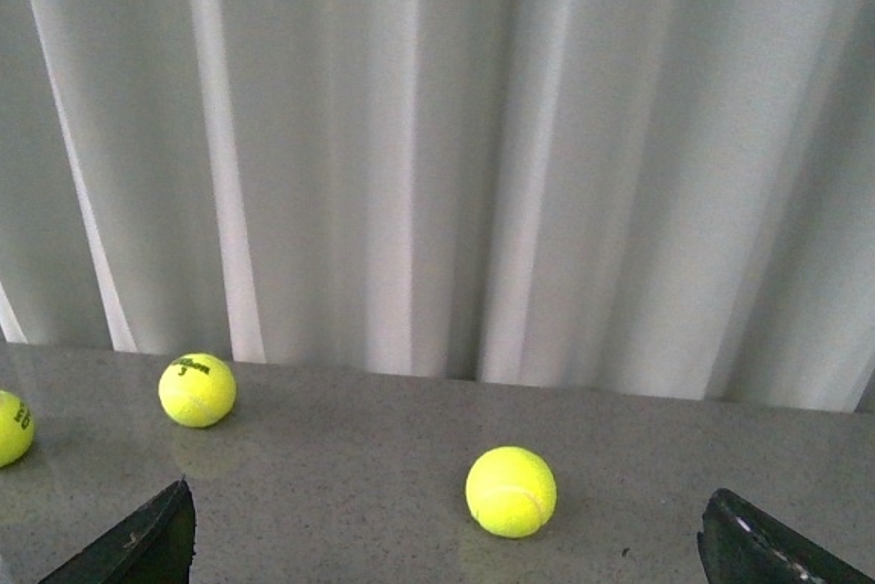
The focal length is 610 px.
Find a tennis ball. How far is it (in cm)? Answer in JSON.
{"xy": [511, 487], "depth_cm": 44.4}
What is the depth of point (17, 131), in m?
0.60
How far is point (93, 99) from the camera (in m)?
0.55
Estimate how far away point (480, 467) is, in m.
0.47
